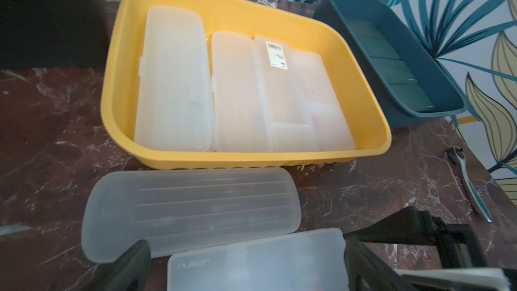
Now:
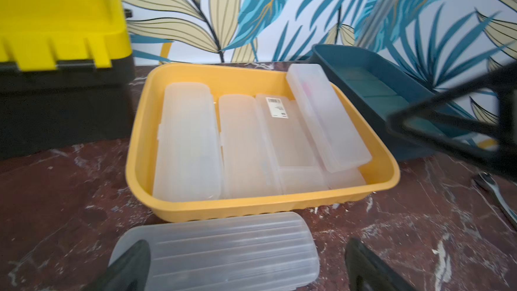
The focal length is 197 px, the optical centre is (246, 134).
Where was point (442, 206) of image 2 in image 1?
[415, 173]
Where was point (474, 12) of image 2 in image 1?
out of view
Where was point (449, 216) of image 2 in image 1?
[419, 182]
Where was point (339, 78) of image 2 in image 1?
[348, 30]
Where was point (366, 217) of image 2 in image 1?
[348, 178]
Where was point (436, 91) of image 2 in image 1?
[438, 61]
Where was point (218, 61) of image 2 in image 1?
out of view
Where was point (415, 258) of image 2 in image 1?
[383, 216]
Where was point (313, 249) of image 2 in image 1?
[296, 203]
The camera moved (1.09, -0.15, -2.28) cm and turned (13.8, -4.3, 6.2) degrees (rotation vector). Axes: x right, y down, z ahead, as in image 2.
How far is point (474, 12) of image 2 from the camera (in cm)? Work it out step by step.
Match in image 1: out of view, so can't triangulate
Estimated depth ≈ 48.8 cm
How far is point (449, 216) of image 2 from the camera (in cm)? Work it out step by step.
Match in image 1: (419, 182)
Lens distortion: small, but non-square pixels can throw off triangulation
Estimated depth ≈ 33.7 cm
